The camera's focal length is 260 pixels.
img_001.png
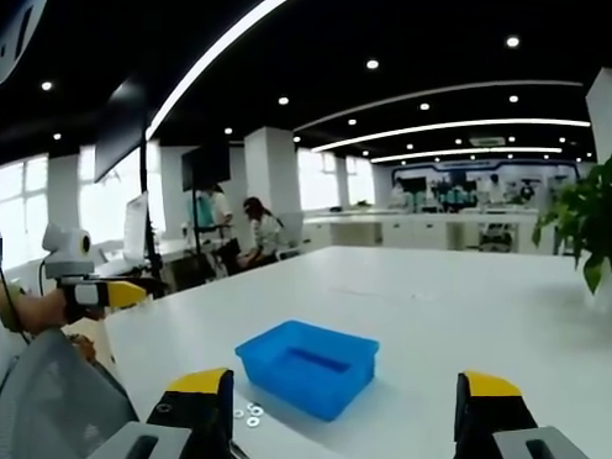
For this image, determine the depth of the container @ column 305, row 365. Around 35 cm.
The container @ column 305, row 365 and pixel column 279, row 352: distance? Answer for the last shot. Around 5 cm.
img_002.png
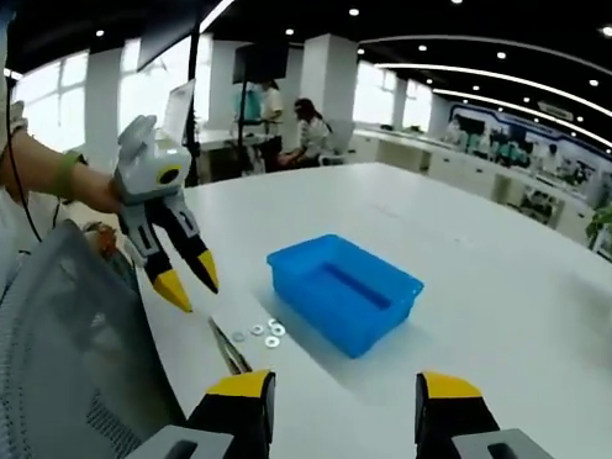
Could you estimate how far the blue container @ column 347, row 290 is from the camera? Around 35 cm.
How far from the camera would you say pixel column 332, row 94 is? Around 372 cm.
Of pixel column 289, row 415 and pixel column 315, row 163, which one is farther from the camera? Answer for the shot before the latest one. Pixel column 315, row 163.
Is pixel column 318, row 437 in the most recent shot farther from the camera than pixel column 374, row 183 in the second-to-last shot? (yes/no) No.
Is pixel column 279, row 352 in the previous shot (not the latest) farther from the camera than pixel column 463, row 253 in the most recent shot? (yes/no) No.
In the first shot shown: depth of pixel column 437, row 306 Around 49 cm.
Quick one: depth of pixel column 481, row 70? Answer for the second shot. Around 329 cm.
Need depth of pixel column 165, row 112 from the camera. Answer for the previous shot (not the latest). Around 276 cm.
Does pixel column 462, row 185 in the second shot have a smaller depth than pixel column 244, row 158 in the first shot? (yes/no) Yes.
